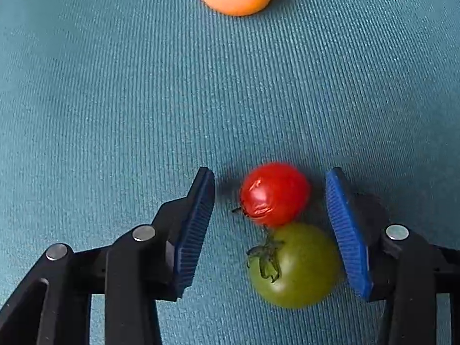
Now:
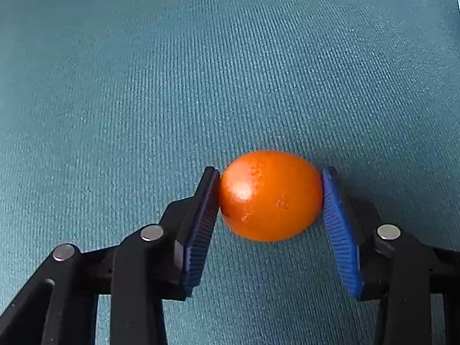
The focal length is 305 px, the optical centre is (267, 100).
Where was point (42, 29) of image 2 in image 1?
out of view
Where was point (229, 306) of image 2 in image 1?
[188, 79]
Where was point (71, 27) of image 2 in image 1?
out of view
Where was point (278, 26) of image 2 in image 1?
out of view
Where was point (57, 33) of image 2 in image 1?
out of view
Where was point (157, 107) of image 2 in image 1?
out of view
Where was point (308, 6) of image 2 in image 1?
out of view
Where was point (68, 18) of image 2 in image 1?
out of view
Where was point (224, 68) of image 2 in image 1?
out of view
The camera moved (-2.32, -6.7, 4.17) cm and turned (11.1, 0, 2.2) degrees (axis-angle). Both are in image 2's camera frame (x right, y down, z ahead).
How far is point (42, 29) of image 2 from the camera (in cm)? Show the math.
Same point in image 1: out of view, so can't triangulate
Depth by eye: about 20.2 cm
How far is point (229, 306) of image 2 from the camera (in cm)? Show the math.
Same point in image 1: (188, 79)
Lens distortion: too large to triangulate
Depth by eye: about 10.7 cm
